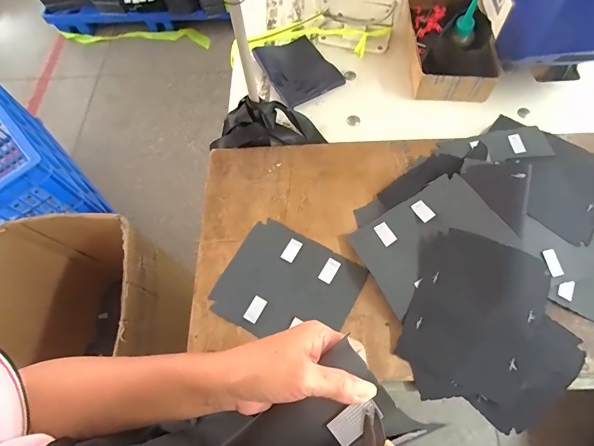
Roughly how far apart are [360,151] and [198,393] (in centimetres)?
48.7

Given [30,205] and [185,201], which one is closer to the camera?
[30,205]

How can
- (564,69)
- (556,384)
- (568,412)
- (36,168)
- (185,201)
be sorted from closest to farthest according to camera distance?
(556,384) → (564,69) → (36,168) → (568,412) → (185,201)

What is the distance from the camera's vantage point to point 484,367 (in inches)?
18.14

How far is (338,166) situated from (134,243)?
0.530 m

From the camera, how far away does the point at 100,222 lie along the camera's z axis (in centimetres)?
89.2

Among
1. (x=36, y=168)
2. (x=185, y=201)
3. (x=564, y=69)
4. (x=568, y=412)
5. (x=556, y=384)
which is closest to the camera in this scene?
(x=556, y=384)

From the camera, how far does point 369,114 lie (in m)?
0.671

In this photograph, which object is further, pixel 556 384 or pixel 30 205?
pixel 30 205

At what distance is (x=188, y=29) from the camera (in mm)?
2099

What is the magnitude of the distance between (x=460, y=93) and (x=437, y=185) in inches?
8.89

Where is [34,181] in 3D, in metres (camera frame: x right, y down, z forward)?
(-0.708, -0.114, 0.970)

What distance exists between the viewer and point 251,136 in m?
0.632

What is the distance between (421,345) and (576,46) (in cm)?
52.0

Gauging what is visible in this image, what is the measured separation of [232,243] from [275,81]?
1.149 ft

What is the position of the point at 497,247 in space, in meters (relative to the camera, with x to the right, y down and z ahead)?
(0.277, 0.033, 0.475)

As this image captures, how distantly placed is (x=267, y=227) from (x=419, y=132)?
341mm

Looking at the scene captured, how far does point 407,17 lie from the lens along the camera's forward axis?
0.704 meters

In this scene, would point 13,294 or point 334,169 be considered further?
point 13,294

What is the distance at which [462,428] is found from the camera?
3.625 feet

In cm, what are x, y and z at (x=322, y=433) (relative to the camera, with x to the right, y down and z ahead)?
(1.8, 15.1, 25.1)

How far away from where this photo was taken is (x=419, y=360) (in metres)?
0.475

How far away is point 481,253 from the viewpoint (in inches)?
18.82
